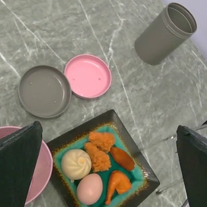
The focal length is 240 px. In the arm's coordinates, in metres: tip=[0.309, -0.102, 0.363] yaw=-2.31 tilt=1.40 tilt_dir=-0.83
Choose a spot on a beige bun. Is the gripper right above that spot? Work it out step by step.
Beige bun: pixel (76, 163)
Where the gripper would land: (44, 180)
Offset right in the picture ≈ 0.070 m
Offset up in the picture ≈ 0.053 m
Picture right, in the arm's axes = (cos(yaw), sin(yaw)) = (cos(-2.31), sin(-2.31)) = (-0.674, -0.739)
Picture up, in the arm's axes = (-sin(yaw), cos(yaw)) = (0.739, -0.674)
Move = offset right * picture right + offset up * picture up = 0.070 * (-0.674, -0.739) + 0.053 * (0.739, -0.674) = (-0.008, -0.087) m
Target = tip + move = (0.309, -0.102) + (-0.008, -0.087) = (0.301, -0.189) m
Distance to move = sqrt((-0.008)^2 + (-0.087)^2) = 0.087 m
Lined up (within 0.02 m)? 0.087 >= 0.02, so no
